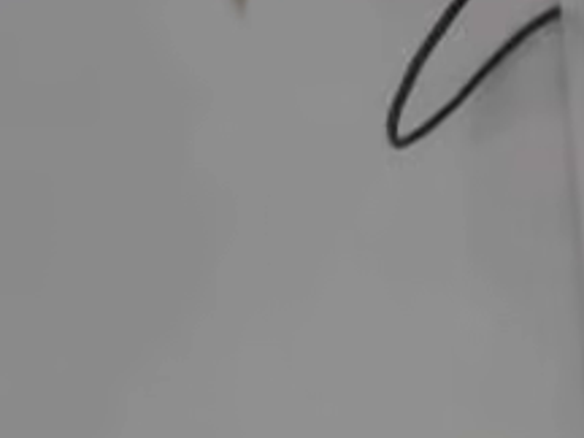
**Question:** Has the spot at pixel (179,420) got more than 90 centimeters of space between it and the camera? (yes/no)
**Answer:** No.

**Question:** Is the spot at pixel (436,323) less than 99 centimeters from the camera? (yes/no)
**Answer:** Yes.

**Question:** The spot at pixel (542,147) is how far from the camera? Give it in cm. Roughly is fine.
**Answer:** 61

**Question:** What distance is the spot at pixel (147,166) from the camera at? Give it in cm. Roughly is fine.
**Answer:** 64

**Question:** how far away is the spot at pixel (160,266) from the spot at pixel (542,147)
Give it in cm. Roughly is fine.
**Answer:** 27

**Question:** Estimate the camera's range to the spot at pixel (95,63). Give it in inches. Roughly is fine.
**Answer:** 25

